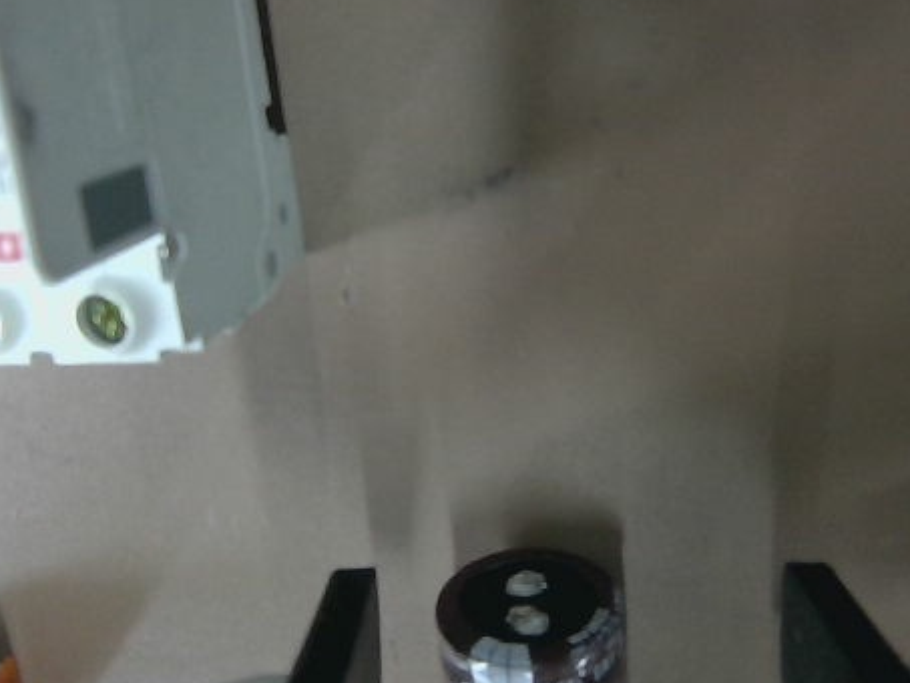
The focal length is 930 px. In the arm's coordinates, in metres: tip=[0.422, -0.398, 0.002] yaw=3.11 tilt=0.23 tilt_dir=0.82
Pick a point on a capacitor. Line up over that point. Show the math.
Capacitor: pixel (533, 661)
Going straight down, the gripper lands at: (575, 610)
Error right in the image ~ -0.004 m
Error up in the image ~ 0.006 m (as if seen from straight overhead; perspective puts the point's pixel below the landing spot)
Image right, in the arm's axes = (cos(yaw), sin(yaw)) = (cos(3.11), sin(3.11)) = (-1.000, 0.032)
Image up, in the arm's axes = (-sin(yaw), cos(yaw)) = (-0.032, -1.000)
Move = error right * image right + error up * image up = -0.004 * (-1.000, 0.032) + 0.006 * (-0.032, -1.000) = (0.004, -0.006) m
Goal = tip + move = (0.422, -0.398) + (0.004, -0.006) = (0.426, -0.404) m
Distance to move = sqrt(0.004**2 + (-0.006)**2) = 0.007 m
Lined up already (within 0.02 m)? 0.007 < 0.02, so yes
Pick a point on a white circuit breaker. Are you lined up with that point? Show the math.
White circuit breaker: pixel (79, 73)
Going straight down, the gripper lands at: (575, 610)
Error right in the image ~ -0.048 m
Error up in the image ~ 0.094 m
Image right, in the arm's axes = (cos(yaw), sin(yaw)) = (cos(3.11), sin(3.11)) = (-1.000, 0.032)
Image up, in the arm's axes = (-sin(yaw), cos(yaw)) = (-0.032, -1.000)
Move = error right * image right + error up * image up = -0.048 * (-1.000, 0.032) + 0.094 * (-0.032, -1.000) = (0.045, -0.096) m
Goal = tip + move = (0.422, -0.398) + (0.045, -0.096) = (0.467, -0.494) m
Distance to move = sqrt(0.045**2 + (-0.096)**2) = 0.106 m
Lined up (within 0.02 m)? 0.106 >= 0.02, so no
